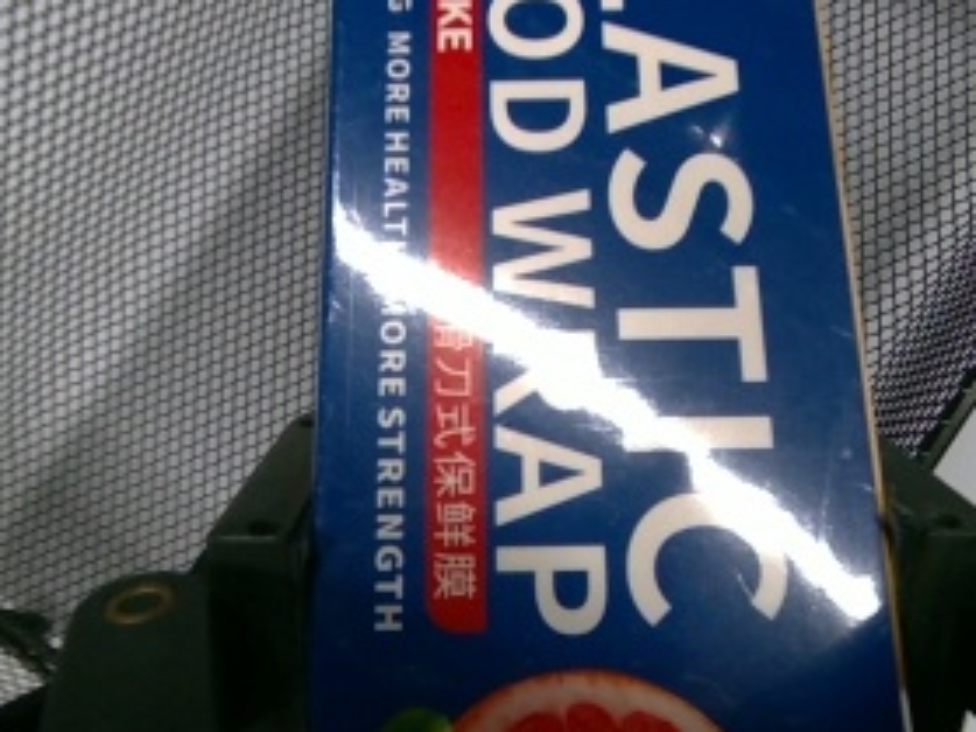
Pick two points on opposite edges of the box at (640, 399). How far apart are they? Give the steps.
True size: about 5.4 cm
Edge pixels: (320, 399), (869, 399)
Size in the image = 869 - 320 = 549 px
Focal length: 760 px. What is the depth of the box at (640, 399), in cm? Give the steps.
Depth = focal length * true size / size in the image = 760 * 5.4 / 549 = 7.5 cm
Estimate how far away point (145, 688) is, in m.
0.06
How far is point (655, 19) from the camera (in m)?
0.08
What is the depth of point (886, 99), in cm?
19.1
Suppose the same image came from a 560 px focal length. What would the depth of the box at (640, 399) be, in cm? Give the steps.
Depth = focal length * true size / size in the image = 560 * 5.4 / 549 = 5.5 cm
